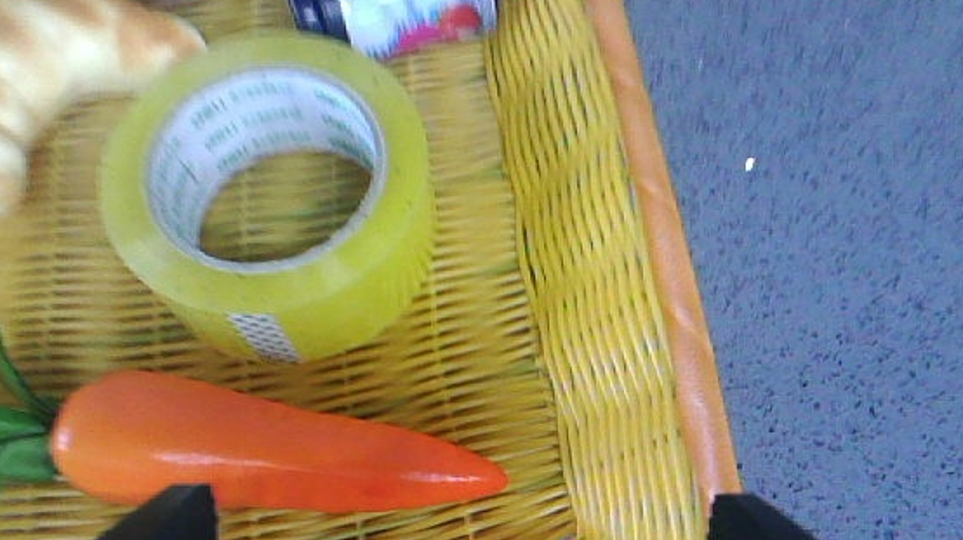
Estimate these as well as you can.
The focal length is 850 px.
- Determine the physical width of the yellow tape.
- 11.7 cm.
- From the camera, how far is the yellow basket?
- 30.3 cm.
